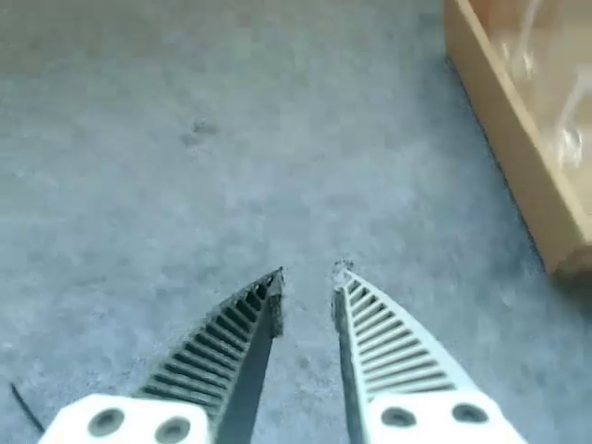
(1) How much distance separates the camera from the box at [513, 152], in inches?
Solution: 8.0
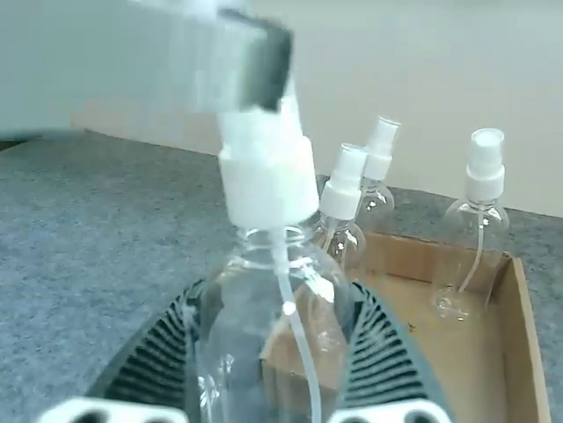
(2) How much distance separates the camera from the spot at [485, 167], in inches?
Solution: 9.4
